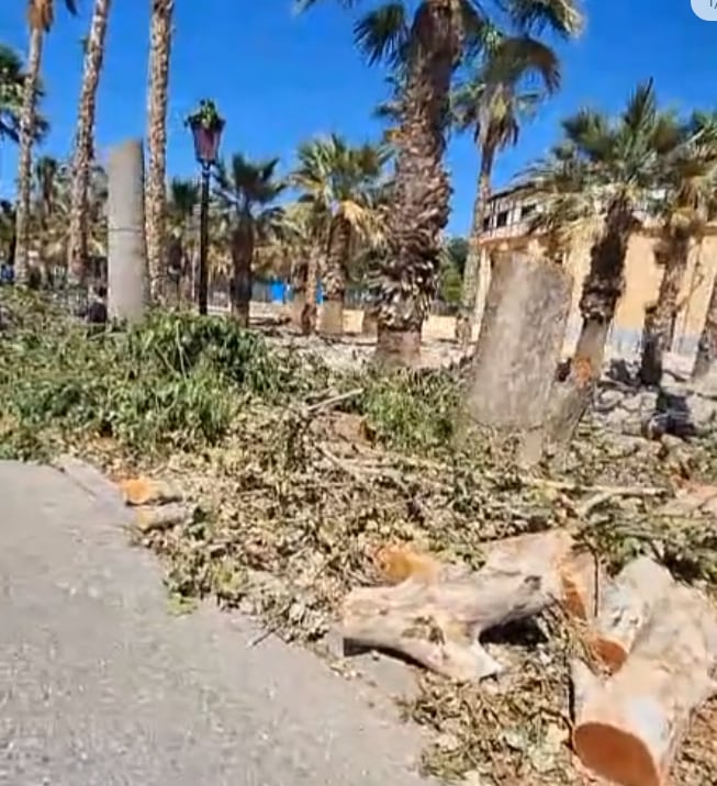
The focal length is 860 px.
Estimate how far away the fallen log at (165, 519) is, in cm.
512.1
